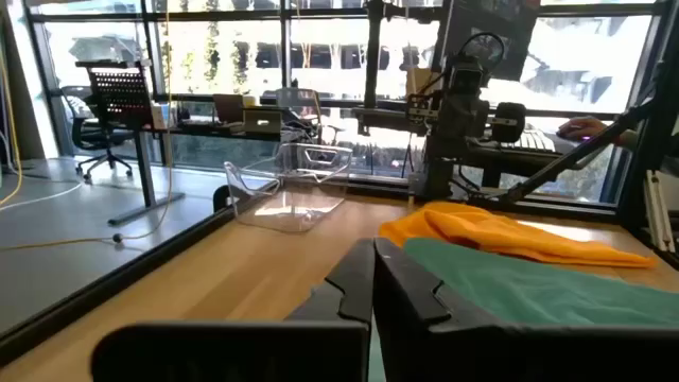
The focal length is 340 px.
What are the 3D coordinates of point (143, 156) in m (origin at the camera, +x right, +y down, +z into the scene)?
(-1.628, -0.310, 2.794)

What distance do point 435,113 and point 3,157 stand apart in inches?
170.45

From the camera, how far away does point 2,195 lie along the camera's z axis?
9.240ft

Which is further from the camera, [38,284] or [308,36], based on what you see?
[308,36]

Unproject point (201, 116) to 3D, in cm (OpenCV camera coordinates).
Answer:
(-106.4, -58.8, 257.3)

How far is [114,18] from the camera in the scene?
3.33 meters

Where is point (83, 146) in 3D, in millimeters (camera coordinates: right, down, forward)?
(-2732, -499, 3580)

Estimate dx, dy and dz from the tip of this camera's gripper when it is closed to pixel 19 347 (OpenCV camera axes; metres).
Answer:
(-0.306, 0.121, 0.202)

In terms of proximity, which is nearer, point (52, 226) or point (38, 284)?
point (38, 284)

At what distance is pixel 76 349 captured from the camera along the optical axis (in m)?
0.32

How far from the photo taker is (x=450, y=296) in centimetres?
6.7

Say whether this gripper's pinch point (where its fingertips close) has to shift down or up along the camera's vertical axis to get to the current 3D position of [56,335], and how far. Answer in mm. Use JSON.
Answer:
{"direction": "down", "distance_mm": 119}

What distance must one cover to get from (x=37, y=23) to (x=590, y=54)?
5.28 metres

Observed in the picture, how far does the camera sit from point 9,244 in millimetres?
2136

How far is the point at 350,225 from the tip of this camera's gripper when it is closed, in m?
0.49

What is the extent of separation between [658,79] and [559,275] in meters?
0.41

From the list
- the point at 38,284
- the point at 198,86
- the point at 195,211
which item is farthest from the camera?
the point at 198,86

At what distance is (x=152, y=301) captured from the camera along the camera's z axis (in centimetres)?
38.2

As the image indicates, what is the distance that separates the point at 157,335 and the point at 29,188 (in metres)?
4.11

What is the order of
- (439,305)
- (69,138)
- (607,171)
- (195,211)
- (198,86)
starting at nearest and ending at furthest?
(439,305), (607,171), (195,211), (198,86), (69,138)

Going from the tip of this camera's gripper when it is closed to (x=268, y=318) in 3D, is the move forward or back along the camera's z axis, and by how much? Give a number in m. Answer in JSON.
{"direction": "forward", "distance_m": 0.252}

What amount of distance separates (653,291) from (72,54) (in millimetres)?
4772

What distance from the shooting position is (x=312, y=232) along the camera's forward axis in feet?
1.81

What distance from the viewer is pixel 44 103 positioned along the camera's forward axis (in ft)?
12.23

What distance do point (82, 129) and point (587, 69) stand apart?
479.9 cm

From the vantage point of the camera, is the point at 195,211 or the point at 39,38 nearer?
the point at 195,211

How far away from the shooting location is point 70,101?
3617mm
